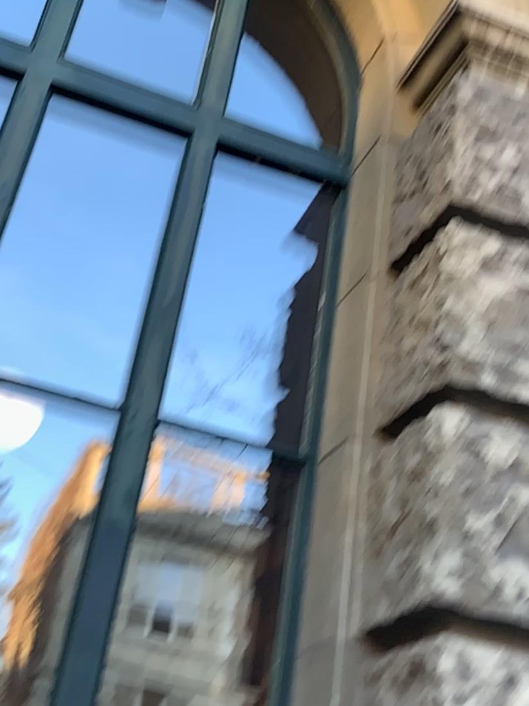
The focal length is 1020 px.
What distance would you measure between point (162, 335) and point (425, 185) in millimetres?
836

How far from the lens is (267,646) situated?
2.68m

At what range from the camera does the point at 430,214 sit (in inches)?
107

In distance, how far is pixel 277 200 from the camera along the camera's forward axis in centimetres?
333

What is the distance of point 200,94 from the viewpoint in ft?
10.8

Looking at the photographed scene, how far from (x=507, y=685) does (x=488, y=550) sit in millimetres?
264

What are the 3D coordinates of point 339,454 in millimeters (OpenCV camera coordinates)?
(194, 260, 2664)

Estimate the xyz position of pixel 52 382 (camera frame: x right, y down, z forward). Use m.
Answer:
(-0.55, 0.08, 2.69)

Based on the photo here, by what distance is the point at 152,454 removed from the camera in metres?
2.73

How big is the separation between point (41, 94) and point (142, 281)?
0.65 m

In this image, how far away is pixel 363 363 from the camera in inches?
109

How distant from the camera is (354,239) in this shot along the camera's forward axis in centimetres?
310

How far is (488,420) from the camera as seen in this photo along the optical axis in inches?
93.6

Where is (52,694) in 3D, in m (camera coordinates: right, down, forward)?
(-0.48, 0.77, 2.41)

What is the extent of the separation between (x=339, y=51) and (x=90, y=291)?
52.2 inches

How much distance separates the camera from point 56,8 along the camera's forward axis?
3225 millimetres
